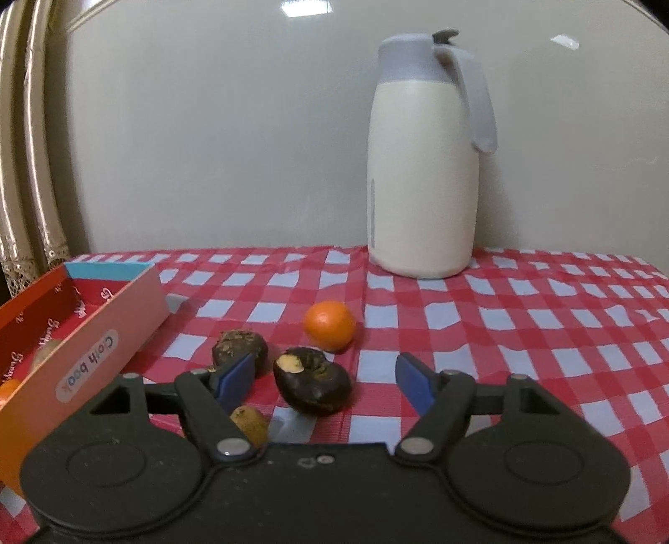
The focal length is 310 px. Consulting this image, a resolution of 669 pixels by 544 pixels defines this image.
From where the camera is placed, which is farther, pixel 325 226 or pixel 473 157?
pixel 325 226

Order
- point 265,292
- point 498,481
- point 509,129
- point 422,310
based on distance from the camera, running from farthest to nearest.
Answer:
point 509,129 → point 265,292 → point 422,310 → point 498,481

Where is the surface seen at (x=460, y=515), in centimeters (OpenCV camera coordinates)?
(2.2, 3.8, 3.7)

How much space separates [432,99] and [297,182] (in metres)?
0.24

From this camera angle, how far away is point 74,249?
0.55 metres

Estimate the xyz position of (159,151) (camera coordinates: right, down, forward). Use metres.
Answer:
(-0.284, -0.226, 0.444)

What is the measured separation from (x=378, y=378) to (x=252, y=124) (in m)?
0.39

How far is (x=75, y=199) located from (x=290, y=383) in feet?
2.23

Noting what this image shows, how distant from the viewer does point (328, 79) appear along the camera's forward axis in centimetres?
36.6

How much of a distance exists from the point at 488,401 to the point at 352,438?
10.3cm

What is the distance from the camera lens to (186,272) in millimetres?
383

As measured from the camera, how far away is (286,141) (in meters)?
0.42

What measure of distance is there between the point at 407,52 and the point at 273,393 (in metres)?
0.33

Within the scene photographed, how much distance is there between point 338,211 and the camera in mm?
451

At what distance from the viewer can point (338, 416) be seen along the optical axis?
179 mm

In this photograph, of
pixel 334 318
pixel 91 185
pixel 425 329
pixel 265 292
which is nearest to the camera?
pixel 334 318

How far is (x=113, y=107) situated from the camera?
412 mm

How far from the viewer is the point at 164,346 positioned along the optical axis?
9.58 inches

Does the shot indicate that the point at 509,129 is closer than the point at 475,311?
No

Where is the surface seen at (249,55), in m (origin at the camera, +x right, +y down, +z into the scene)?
(-0.112, -0.337, 0.359)

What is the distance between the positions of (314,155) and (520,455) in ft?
1.43

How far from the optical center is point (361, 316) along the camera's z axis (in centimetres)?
27.1

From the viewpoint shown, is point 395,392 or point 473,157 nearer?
point 395,392
